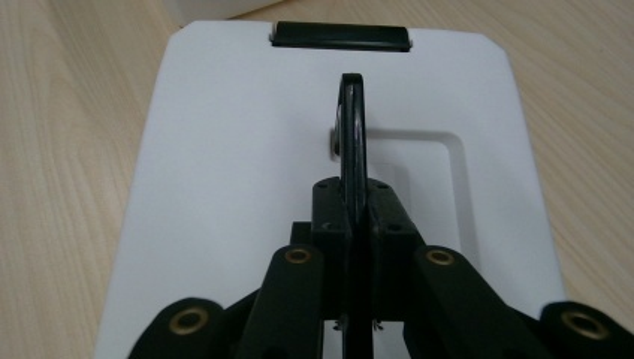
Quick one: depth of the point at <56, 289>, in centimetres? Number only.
15.3
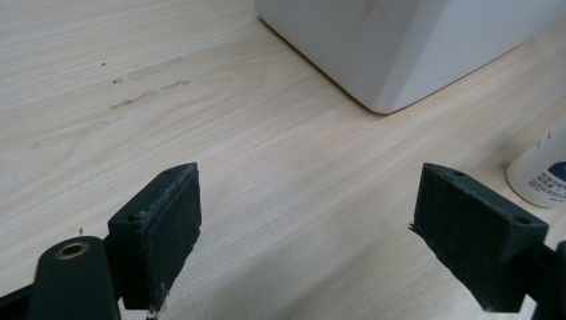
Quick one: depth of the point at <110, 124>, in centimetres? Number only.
17.5
